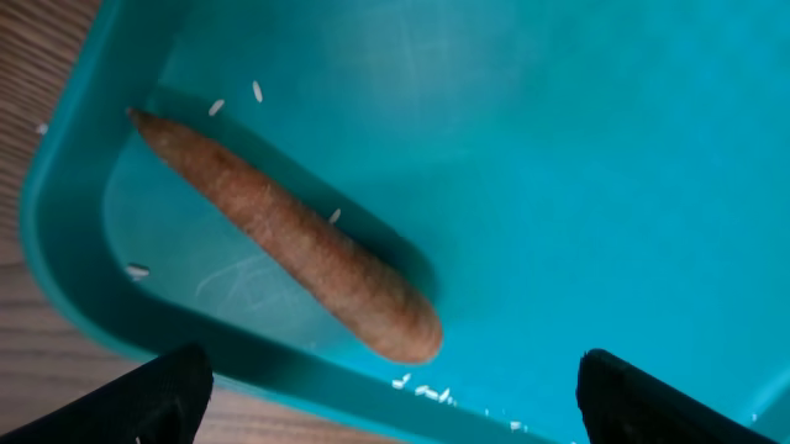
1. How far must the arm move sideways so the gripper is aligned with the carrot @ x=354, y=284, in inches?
left 0.5
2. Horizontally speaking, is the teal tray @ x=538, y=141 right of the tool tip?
Yes
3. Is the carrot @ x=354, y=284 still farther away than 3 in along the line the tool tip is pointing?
No
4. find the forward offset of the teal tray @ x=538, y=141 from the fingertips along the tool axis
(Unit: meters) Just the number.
0.081
